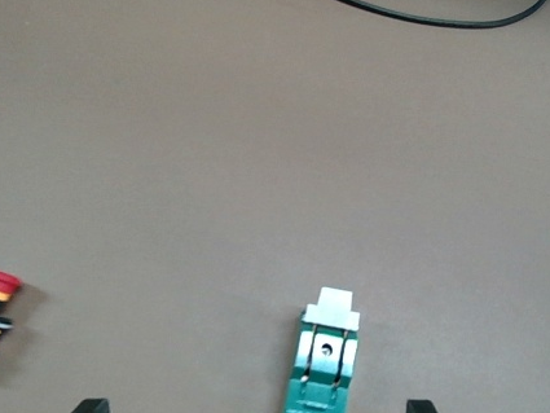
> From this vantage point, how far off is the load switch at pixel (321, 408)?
Roughly 0.339 m from the viewpoint.
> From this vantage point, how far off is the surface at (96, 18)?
Roughly 0.505 m from the viewpoint.
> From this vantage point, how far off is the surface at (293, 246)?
Roughly 0.419 m from the viewpoint.
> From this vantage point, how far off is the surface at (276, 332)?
Roughly 0.391 m from the viewpoint.
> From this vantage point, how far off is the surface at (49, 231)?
Roughly 0.419 m from the viewpoint.
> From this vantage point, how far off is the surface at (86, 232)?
Roughly 0.419 m from the viewpoint.
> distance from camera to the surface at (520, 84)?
Around 0.491 m.
